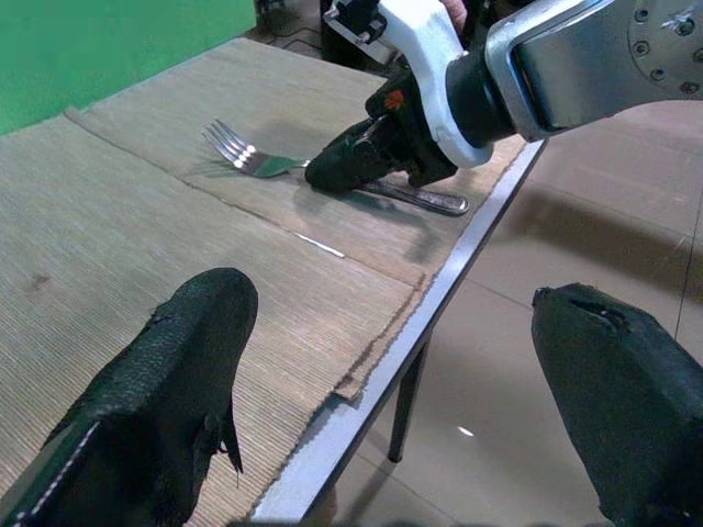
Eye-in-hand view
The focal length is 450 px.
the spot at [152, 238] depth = 26.9 cm
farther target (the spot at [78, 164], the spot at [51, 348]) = the spot at [78, 164]
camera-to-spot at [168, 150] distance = 33.0 cm
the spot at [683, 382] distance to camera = 6.3 cm
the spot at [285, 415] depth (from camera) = 19.6 cm
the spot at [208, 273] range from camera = 8.9 cm
